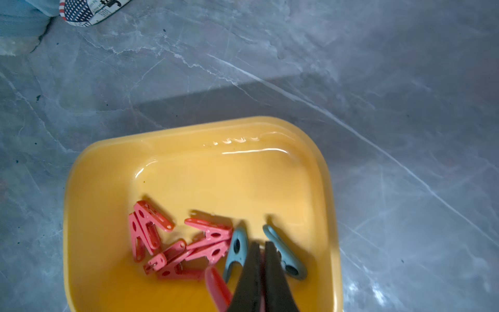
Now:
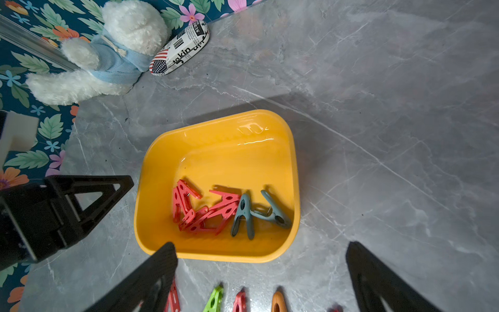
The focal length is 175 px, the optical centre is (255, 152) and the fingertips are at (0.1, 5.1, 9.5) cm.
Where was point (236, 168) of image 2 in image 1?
[224, 187]
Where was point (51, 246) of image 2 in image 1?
out of view
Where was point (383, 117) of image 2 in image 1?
[441, 125]
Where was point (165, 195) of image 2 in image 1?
[118, 222]
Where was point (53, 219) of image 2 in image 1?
out of view
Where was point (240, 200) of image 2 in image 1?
[233, 240]
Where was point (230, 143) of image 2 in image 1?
[212, 150]
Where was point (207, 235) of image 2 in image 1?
[187, 281]
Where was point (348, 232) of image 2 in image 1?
[382, 281]
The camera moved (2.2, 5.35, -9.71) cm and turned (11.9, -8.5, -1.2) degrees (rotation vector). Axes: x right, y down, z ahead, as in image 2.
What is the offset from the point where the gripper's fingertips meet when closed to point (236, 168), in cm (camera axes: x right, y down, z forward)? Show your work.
Same point in image 1: (224, 187)
Lens distortion: small
Without the rotation = (224, 187) rotated by (-11.9, 8.5, 1.2) degrees = (248, 226)
Disparity in y = 226 - 168 = 58 px
Pixels from centre = 226 - 152 = 74 px
Depth = (focal length * move down - pixels from centre * move ahead) / disparity = (175 * 5.35 - 74 * (-9.71)) / 58 = (936.25 - (-718.54)) / 58 = 1654.79 / 58 = 28.5 cm
Right of the camera ~ -3.1 cm
Down from the camera ~ 2.4 cm
From the fingertips = (right, down, depth) - fingertips = (-3.1, 2.4, 28.5) - (0.1, 5.1, 9.5) = (-3.2, -2.7, 19.0) cm
Between the fingers? no
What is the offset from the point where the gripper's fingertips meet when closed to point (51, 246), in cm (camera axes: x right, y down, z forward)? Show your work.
Same point in image 1: out of view, so can't triangulate
Depth by eye ~ 15.1 cm
Right of the camera ~ -17.7 cm
Down from the camera ~ 7.6 cm
From the fingertips = (right, down, depth) - fingertips = (-17.7, 7.6, 15.1) - (0.1, 5.1, 9.5) = (-17.8, 2.5, 5.6) cm
Between the fingers? no
